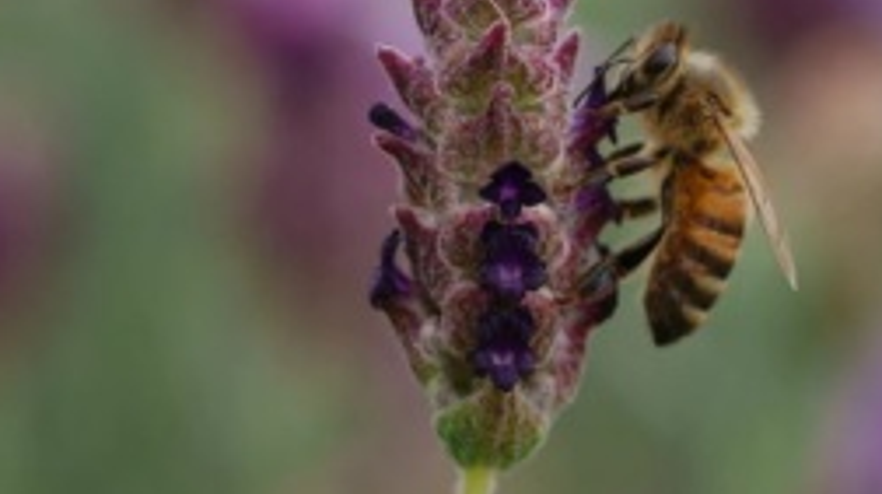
Measure longest side of the bee at [687, 169]. (in centimeters) Number only.
1.3
Depth reading at the bee at [687, 169] in centimeters? Number only.
21.0
